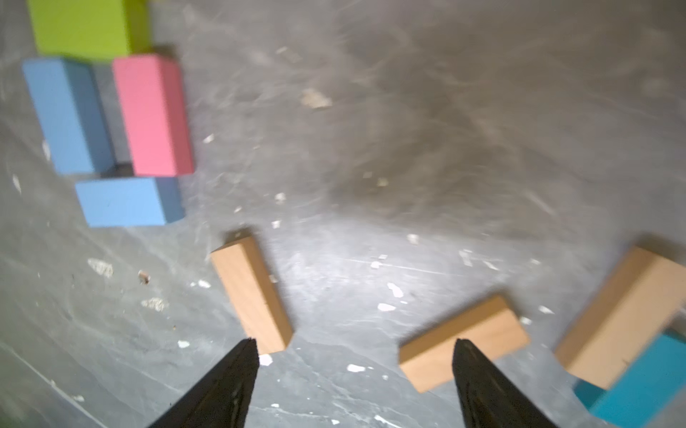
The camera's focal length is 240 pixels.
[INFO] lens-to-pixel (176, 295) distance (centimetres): 18
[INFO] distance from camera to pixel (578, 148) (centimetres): 12
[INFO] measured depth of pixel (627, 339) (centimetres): 13
